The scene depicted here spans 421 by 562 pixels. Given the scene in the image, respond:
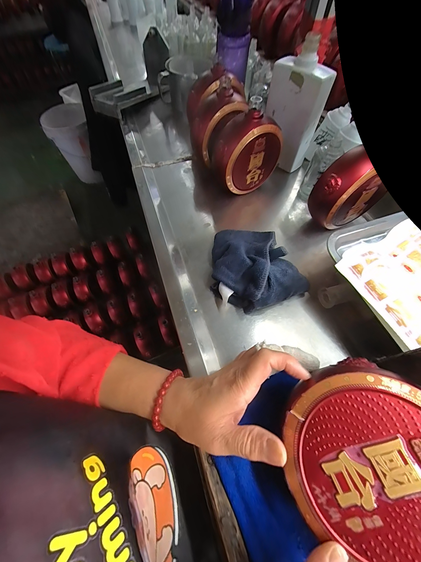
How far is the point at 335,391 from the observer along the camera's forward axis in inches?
6.98

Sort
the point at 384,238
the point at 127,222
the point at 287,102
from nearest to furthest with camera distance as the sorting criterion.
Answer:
1. the point at 384,238
2. the point at 287,102
3. the point at 127,222

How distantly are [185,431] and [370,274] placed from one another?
0.316 m

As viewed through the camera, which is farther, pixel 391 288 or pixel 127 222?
pixel 127 222

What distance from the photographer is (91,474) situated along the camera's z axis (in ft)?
0.564

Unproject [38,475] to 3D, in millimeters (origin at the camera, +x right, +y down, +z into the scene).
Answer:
(-116, 131, 146)

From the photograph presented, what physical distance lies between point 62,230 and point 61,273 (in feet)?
1.316

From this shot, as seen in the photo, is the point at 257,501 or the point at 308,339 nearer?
the point at 257,501

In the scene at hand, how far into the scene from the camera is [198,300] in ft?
1.145

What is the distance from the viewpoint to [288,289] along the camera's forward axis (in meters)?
0.327

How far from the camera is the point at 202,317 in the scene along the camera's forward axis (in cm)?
33.8

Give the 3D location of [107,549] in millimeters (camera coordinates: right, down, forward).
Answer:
(-73, 188, 153)

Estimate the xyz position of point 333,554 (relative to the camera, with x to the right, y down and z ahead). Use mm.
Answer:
(83, 184, 146)

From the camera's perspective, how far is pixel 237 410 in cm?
19.2

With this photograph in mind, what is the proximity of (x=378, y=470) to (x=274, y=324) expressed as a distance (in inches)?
7.58

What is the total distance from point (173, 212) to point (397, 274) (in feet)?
1.412

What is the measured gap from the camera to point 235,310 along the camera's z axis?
1.130ft

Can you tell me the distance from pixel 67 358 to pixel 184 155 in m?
0.509

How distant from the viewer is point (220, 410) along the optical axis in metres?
0.191

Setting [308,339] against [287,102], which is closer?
[308,339]

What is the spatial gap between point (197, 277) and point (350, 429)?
0.273 metres

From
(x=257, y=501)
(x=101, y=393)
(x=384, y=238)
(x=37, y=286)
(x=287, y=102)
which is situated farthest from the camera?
(x=37, y=286)

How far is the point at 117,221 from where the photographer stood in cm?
118.8
